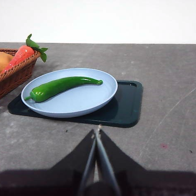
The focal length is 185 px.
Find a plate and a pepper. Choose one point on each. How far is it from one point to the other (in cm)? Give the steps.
Plate: at (80, 102), depth ≈ 37.5 cm
Pepper: at (62, 86), depth ≈ 40.8 cm
Offset in the image plane ≈ 5.6 cm
Depth offset = 40.8 − 37.5 = 3.3 cm
Distance = √(offset in the image plane² + depth offset²) = √(5.6² + 3.3²) = 6.5 cm
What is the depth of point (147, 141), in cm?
28.6
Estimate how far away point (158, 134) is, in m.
0.29
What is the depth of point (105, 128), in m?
0.32
